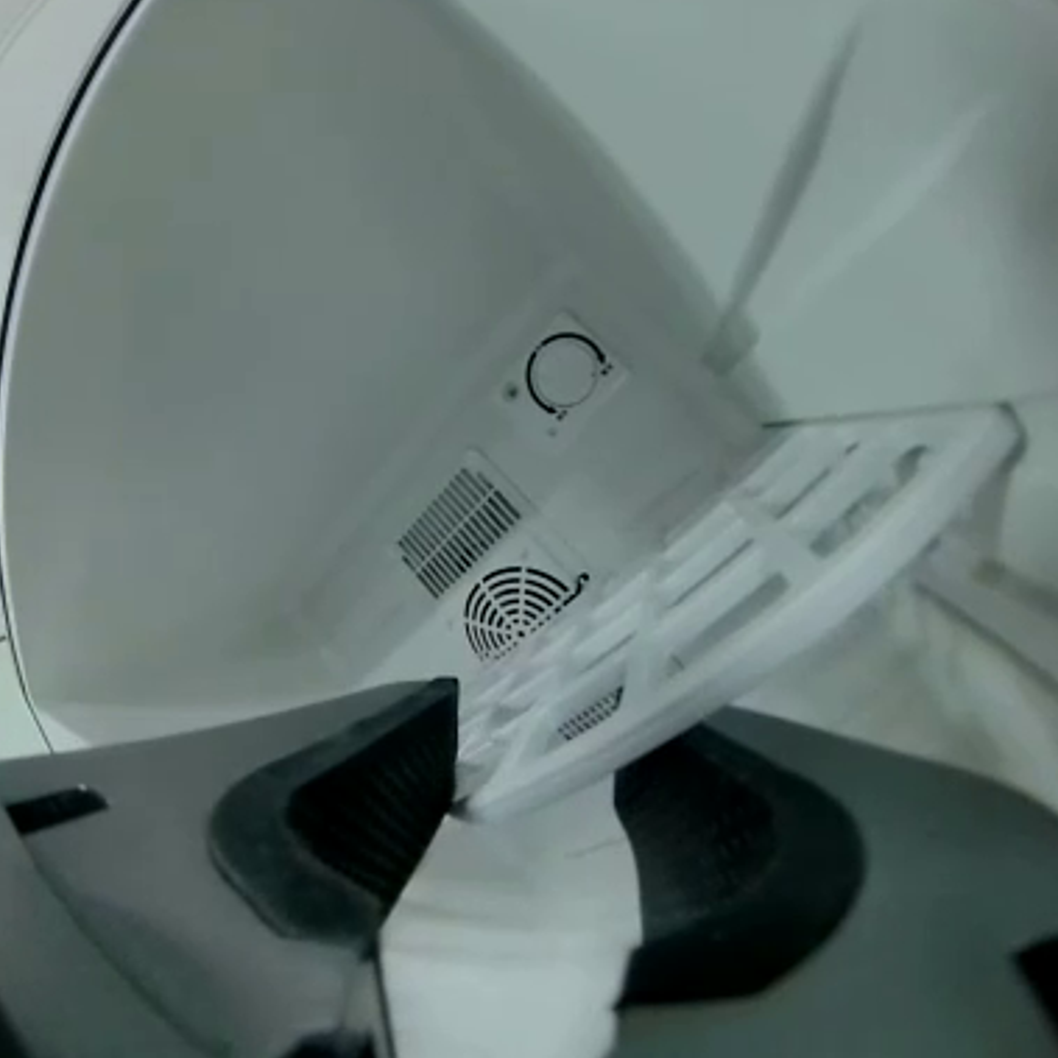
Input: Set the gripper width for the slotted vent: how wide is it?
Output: around 5 centimetres
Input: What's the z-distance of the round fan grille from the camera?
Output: around 25 centimetres
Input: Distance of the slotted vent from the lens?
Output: around 26 centimetres
